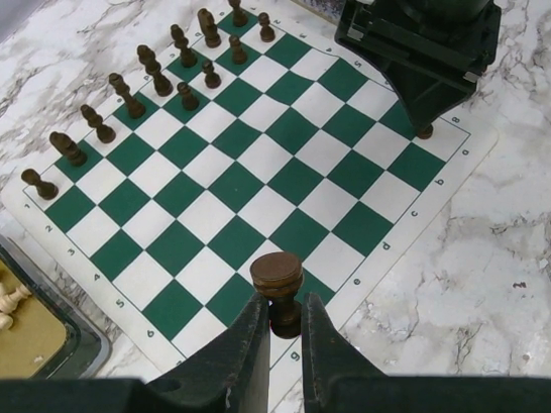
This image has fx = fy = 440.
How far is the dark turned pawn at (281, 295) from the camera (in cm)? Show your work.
True size ≈ 2.9 cm
Edge pixels: (272, 252), (290, 338)
Apparent size = √((290 - 272)² + (338 - 252)²) = 88 px
Depth = focal length · true size / apparent size = 440 · 2.9 / 88 = 14.5 cm
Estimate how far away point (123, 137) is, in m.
0.425
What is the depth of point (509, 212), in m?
0.350
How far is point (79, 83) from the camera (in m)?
0.464
